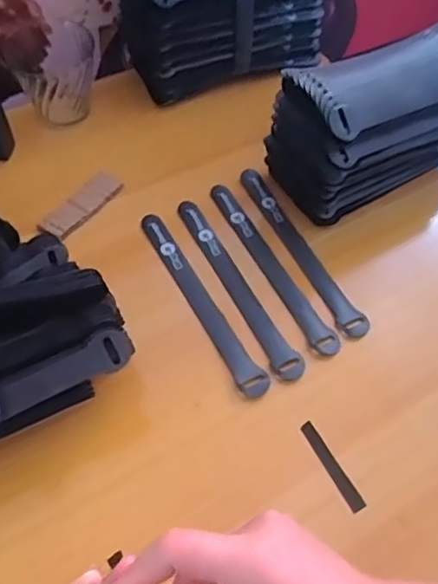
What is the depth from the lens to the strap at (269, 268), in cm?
50.3
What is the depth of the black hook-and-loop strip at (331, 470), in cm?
41.3
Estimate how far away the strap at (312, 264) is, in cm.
51.5
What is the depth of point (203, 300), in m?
0.48
